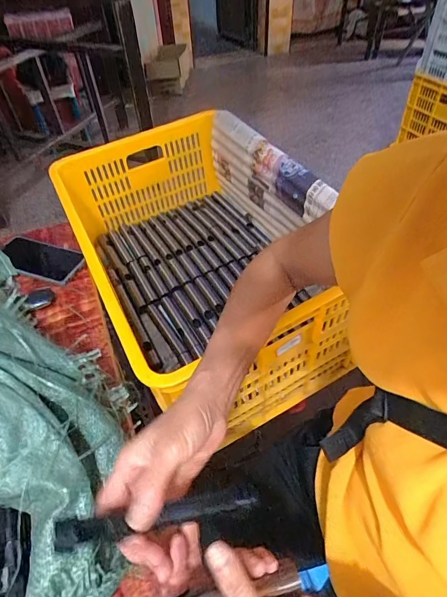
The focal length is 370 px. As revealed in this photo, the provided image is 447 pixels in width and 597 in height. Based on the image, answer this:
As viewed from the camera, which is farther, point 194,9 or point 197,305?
point 194,9

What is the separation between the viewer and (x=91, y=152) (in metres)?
0.765

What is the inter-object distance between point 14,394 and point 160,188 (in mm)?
675

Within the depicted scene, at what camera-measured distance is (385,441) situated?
288mm

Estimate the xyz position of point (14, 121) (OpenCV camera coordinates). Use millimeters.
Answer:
(-1160, -983, 2036)

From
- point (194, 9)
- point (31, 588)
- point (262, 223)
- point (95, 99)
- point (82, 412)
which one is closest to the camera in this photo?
point (31, 588)

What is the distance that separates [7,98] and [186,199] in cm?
164.7

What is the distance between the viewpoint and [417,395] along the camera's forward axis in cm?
24.7

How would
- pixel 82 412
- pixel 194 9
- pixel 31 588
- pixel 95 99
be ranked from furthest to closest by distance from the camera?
pixel 194 9
pixel 95 99
pixel 82 412
pixel 31 588

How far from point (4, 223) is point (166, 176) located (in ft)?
4.007

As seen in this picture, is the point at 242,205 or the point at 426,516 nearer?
the point at 426,516

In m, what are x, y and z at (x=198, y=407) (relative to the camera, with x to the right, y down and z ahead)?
(-0.020, 0.088, 0.296)

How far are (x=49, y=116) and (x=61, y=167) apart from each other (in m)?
1.722

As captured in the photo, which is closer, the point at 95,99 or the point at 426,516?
the point at 426,516

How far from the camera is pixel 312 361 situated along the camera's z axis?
0.632 metres

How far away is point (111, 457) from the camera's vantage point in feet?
1.268

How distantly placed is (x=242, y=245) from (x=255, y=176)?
0.493 feet

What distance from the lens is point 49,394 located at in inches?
14.87

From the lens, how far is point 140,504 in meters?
0.246

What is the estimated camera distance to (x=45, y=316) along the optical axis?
57.6 centimetres

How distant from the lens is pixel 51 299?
23.18 inches

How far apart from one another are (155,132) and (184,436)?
28.12 inches

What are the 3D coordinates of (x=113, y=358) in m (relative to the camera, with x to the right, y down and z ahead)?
(-0.157, 0.086, 0.521)
